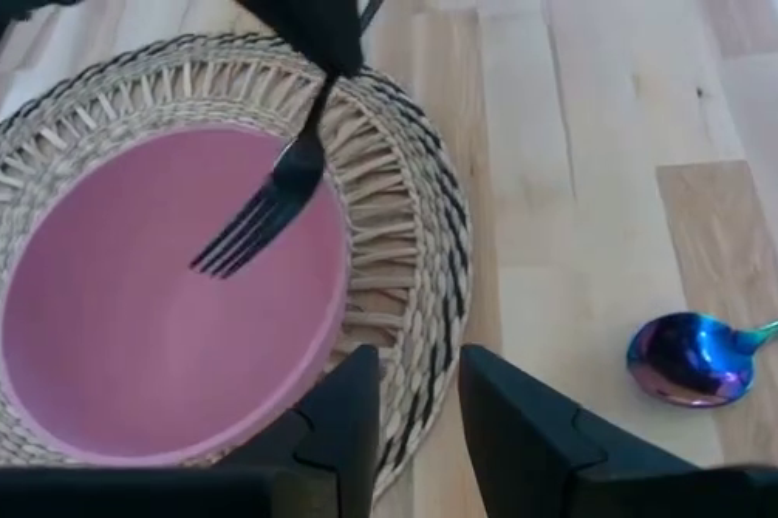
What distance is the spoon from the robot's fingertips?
~15.6 cm.
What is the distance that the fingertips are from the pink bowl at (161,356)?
~18.4 cm.
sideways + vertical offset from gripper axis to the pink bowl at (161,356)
Left 11.8 cm; down 6.5 cm.
